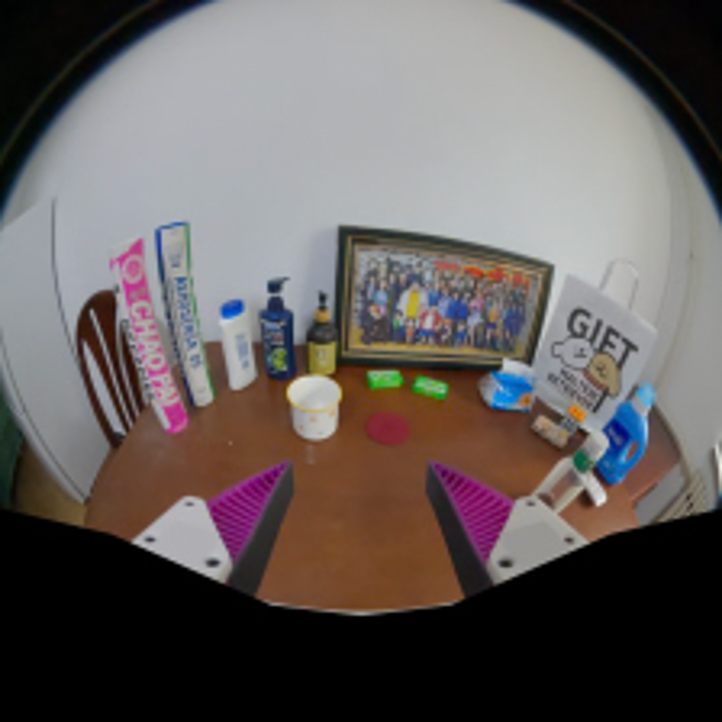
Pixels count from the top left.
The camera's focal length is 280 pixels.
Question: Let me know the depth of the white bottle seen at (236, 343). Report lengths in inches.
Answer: 21.7 in

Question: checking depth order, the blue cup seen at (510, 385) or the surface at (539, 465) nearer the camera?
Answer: the surface at (539, 465)

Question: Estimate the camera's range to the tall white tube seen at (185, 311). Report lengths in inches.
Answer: 16.8 in

